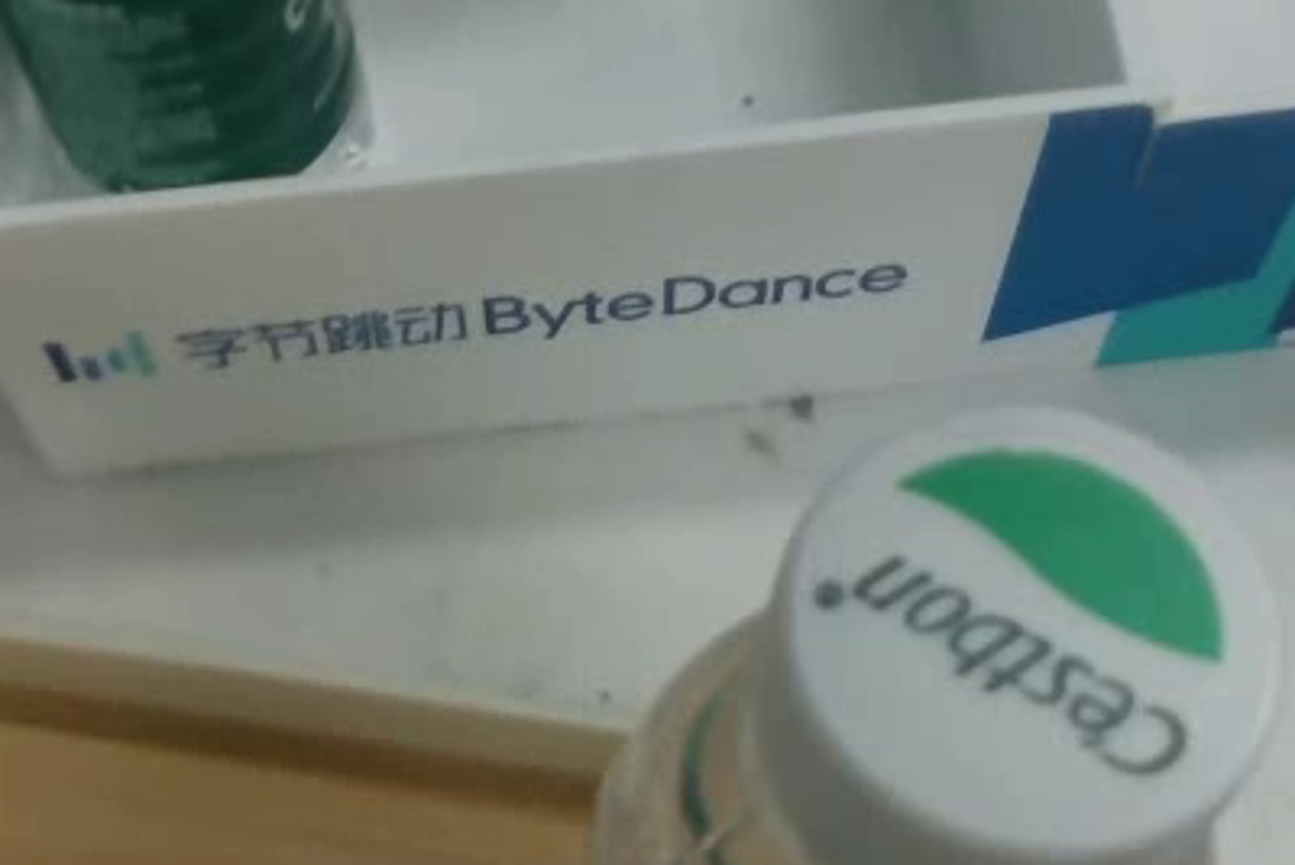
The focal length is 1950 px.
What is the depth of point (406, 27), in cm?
41.2
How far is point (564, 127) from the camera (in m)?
0.399
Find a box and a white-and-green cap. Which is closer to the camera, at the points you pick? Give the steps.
Box: at (830, 124), depth ≈ 30.8 cm
White-and-green cap: at (1018, 659), depth ≈ 12.2 cm
Depths: 12.2 < 30.8
Answer: white-and-green cap
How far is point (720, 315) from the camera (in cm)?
34.7
